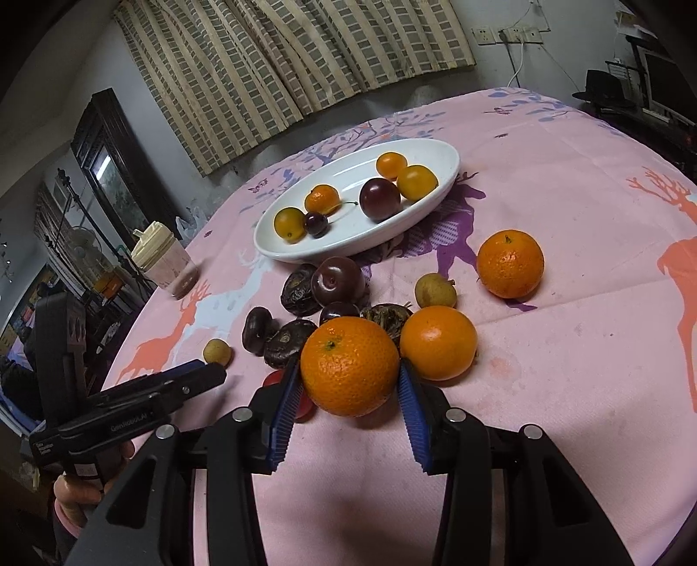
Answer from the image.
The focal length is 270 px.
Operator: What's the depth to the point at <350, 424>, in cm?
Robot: 13.5 cm
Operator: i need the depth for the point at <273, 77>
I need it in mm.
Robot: 763 mm
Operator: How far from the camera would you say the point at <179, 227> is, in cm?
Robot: 128.5 cm
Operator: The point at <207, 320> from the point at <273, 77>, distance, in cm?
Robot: 102.3 cm
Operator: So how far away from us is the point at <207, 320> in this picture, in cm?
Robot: 28.8 cm
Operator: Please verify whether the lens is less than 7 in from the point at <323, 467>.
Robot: yep
